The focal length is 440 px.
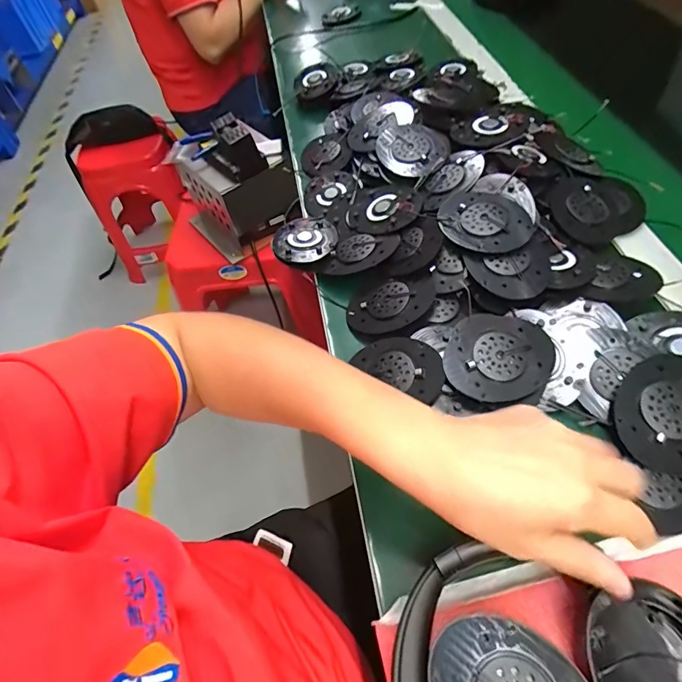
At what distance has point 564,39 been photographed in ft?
3.10

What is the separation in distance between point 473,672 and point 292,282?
30.64 inches

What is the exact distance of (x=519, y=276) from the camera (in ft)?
1.25

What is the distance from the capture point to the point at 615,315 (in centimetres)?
36.1

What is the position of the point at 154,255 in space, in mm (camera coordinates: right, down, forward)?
(-589, -269, 1379)

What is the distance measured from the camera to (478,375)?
342 millimetres

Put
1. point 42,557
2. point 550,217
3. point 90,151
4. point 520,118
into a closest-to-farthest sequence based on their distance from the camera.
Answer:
point 42,557, point 550,217, point 520,118, point 90,151

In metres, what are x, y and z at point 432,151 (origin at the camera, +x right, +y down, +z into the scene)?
(0.099, -0.206, 0.473)

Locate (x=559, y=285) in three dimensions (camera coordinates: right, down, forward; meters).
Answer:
(0.190, -0.048, 0.379)

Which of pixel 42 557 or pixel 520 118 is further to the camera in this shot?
pixel 520 118

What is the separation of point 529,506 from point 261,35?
3.998 ft

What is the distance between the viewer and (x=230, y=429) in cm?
75.2

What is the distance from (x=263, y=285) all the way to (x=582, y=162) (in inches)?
24.73

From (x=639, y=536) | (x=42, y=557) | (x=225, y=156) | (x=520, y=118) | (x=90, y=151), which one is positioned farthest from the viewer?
(x=90, y=151)

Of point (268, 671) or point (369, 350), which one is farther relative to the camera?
point (369, 350)

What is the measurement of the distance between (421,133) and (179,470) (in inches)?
24.86

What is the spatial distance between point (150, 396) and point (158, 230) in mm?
1577

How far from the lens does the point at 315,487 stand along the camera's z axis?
0.80 m

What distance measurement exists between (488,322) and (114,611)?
31.1 cm

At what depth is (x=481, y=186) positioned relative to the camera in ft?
1.41

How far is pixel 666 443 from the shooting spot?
305 mm

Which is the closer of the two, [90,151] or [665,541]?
[665,541]

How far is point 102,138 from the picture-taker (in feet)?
4.22
